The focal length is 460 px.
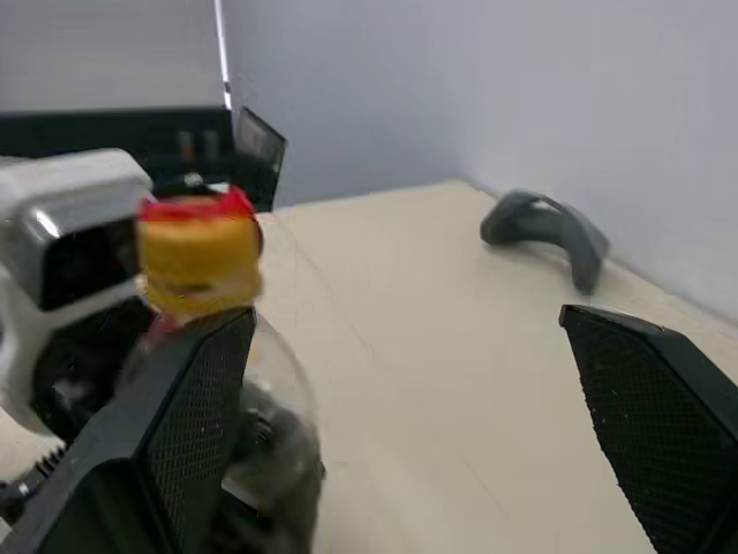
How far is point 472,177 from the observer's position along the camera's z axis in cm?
88.8

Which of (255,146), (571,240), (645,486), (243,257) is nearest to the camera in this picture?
(645,486)

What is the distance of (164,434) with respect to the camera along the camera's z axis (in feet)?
0.199

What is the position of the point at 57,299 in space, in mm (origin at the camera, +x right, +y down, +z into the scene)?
(-90, 5, 129)

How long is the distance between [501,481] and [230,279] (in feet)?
1.005

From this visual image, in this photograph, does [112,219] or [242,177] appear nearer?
[112,219]

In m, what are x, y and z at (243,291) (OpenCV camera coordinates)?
(-0.029, 0.002, 0.104)

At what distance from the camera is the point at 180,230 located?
94mm

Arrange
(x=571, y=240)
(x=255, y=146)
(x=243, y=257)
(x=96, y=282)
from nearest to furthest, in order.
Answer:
(x=243, y=257)
(x=96, y=282)
(x=571, y=240)
(x=255, y=146)

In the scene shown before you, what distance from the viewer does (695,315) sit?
530mm

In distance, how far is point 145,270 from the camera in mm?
99

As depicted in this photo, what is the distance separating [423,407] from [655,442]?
33.4cm

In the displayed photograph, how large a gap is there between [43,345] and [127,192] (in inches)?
2.27

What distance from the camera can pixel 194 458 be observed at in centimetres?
7.0

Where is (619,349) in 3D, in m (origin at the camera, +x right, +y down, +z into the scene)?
(0.045, 0.012, 0.081)

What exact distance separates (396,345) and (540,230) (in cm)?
30.4

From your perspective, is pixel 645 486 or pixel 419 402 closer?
pixel 645 486

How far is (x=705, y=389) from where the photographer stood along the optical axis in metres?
0.065

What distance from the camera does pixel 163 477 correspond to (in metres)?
0.060

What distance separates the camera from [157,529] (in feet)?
0.198

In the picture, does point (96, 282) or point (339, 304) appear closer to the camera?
point (96, 282)

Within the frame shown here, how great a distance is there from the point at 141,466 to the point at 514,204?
626mm

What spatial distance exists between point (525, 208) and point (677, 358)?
0.587 m
